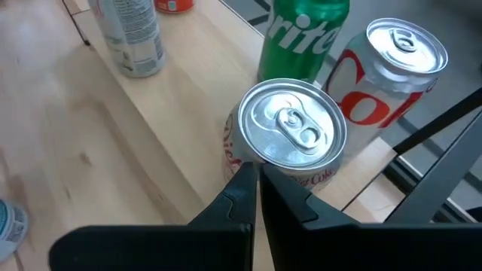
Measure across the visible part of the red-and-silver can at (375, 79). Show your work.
Real size ≈ 6.1 cm
Opposite edges: (346, 47), (404, 112)
Size in the image = √((404 - 346)² + (112 - 47)²) = 87 px
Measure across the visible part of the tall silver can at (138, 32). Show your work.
Real size ≈ 5.4 cm
Opposite edges: (105, 41), (159, 28)
Size in the image = √((159 - 105)² + (41 - 28)²) = 56 px
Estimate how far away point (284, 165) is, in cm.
12.0
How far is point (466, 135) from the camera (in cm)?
11.1
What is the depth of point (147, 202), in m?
0.257
